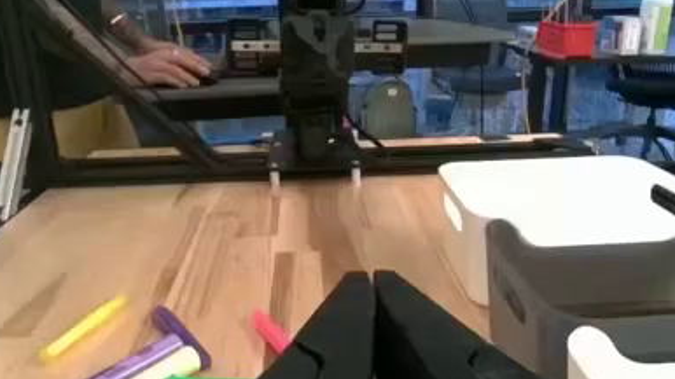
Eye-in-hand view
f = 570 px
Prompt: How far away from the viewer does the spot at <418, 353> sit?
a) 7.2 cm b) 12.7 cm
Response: a

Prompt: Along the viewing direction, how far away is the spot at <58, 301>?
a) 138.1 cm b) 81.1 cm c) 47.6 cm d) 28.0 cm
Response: c

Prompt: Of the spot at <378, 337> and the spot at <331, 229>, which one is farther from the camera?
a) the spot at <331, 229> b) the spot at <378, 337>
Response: a

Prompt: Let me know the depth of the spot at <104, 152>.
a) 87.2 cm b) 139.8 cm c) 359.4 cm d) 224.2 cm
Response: a

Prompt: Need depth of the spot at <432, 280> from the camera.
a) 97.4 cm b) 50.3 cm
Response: b

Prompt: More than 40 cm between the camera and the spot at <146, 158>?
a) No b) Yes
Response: b

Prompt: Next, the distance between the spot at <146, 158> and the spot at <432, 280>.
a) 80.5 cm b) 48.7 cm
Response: b

